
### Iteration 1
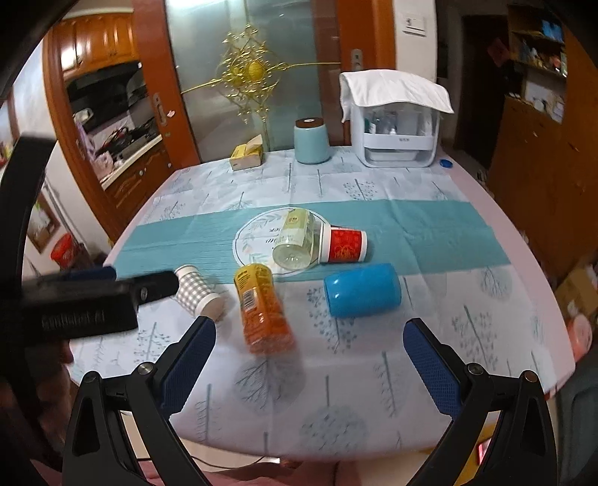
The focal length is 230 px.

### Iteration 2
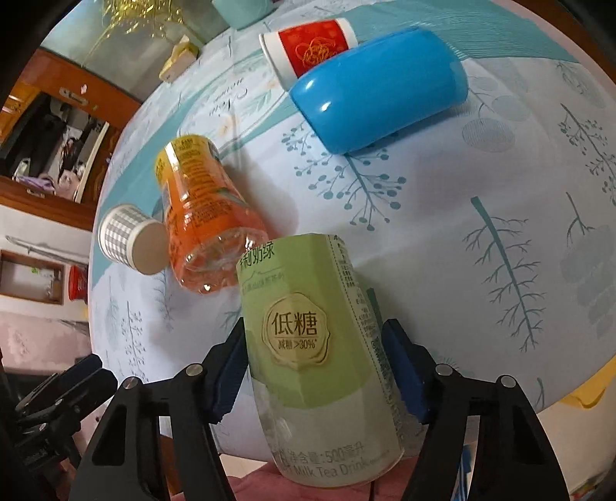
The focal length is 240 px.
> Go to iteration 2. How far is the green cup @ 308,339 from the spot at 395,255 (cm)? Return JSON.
{"estimate_cm": 8}
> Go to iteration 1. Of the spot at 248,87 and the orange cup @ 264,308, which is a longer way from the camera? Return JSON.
{"estimate": "spot at 248,87"}
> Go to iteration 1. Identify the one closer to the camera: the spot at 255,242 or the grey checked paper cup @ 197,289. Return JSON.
{"estimate": "grey checked paper cup @ 197,289"}
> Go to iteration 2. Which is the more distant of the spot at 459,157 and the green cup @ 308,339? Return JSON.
{"estimate": "spot at 459,157"}
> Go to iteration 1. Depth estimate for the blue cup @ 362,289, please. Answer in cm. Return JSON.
{"estimate_cm": 31}
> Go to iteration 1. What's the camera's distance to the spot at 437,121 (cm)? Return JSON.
{"estimate_cm": 54}
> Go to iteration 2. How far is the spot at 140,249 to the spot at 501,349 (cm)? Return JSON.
{"estimate_cm": 29}
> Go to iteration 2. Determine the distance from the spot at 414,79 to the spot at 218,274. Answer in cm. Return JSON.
{"estimate_cm": 17}
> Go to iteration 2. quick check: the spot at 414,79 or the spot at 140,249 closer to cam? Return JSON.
{"estimate": "spot at 414,79"}
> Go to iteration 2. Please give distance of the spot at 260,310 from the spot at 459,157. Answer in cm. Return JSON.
{"estimate_cm": 15}
